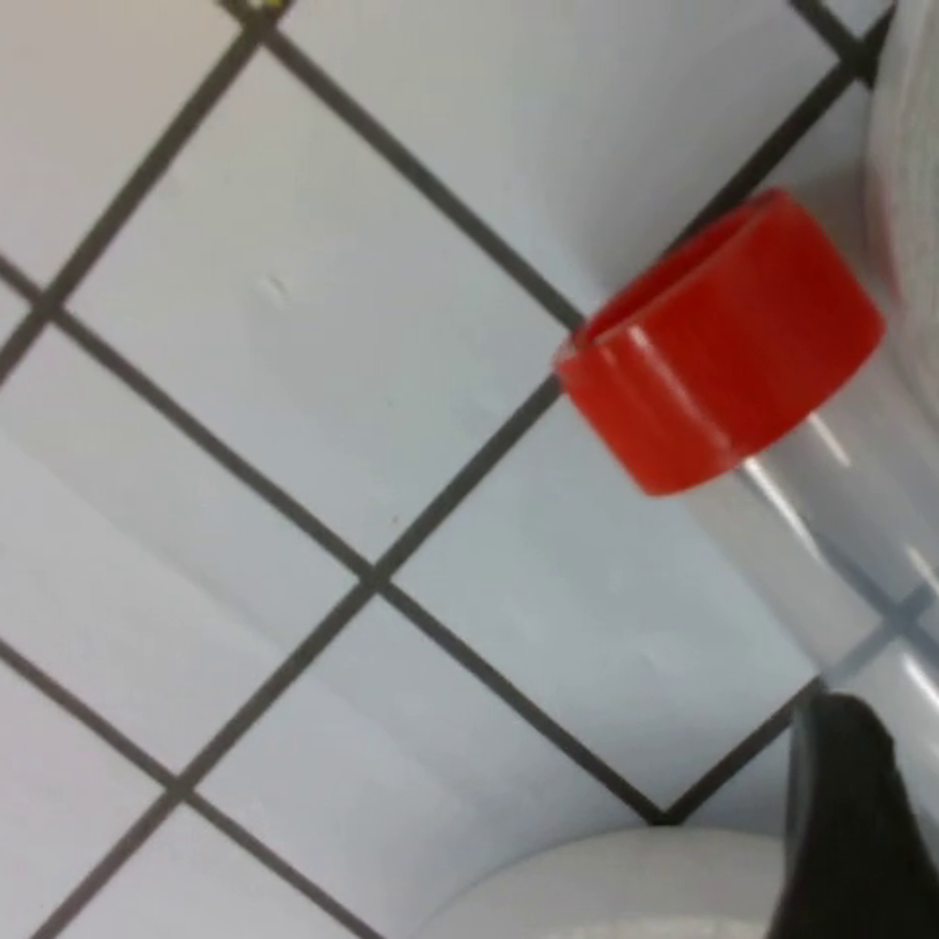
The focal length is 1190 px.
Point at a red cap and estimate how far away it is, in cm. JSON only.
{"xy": [744, 331], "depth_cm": 10.6}
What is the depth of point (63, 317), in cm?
13.2
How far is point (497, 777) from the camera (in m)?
0.14
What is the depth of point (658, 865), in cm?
13.8
